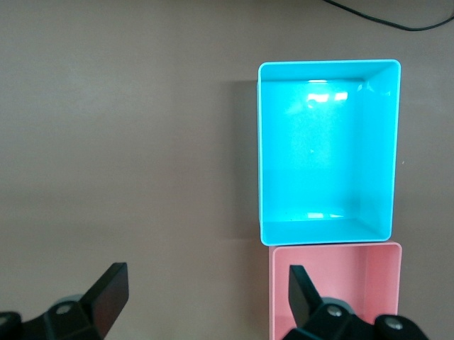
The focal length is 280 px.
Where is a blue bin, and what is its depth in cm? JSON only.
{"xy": [328, 113], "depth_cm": 56.4}
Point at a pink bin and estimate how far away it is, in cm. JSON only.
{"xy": [358, 274], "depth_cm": 61.1}
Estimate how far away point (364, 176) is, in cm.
57.1
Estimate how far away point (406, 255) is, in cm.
60.8
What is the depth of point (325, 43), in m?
0.546
